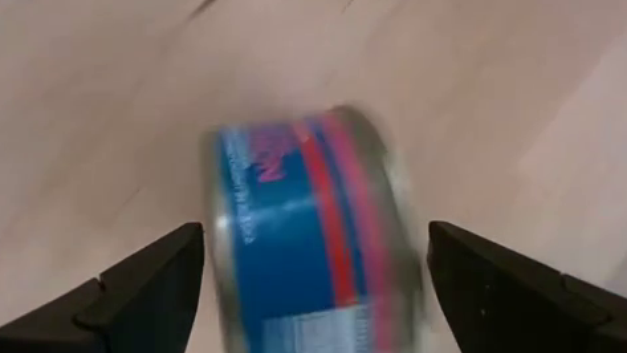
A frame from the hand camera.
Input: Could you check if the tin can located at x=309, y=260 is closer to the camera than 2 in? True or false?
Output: false
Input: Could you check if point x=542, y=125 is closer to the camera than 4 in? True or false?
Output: false
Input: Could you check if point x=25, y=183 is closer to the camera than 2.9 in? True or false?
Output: false
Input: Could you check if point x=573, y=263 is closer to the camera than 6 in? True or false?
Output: false
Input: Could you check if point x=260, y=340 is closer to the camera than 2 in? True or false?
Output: false
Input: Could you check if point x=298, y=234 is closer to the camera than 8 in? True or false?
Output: true
